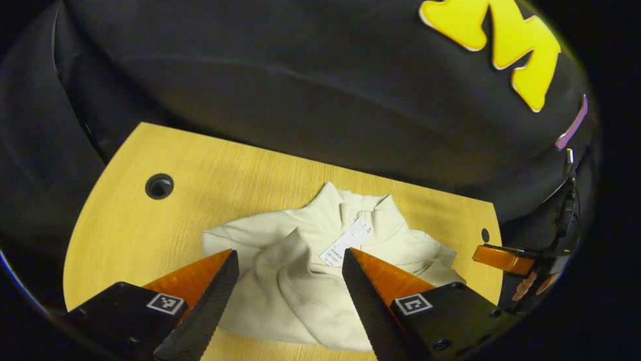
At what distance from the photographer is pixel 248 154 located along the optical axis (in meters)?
0.362

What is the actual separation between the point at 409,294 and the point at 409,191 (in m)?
0.397

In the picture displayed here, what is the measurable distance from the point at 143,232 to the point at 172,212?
64 mm

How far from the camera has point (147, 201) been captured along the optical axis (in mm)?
251

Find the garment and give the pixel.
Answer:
[297, 283]

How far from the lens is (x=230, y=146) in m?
0.358

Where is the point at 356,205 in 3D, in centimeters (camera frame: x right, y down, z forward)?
(6.5, 5.0, 37.1)

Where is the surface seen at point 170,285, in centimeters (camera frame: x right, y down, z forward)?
(-7.3, 6.3, 7.3)

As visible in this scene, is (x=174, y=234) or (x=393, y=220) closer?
(x=174, y=234)

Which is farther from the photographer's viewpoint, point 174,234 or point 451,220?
point 451,220

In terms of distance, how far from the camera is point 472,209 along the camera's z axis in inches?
20.09

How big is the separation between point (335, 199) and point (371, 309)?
272 millimetres

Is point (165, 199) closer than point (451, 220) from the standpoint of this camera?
Yes

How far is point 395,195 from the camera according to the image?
427 mm

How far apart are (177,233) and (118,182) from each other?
167 millimetres

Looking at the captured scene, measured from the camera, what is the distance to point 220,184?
12.40 inches

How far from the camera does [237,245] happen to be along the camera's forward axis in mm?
270

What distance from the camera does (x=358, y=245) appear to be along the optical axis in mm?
335
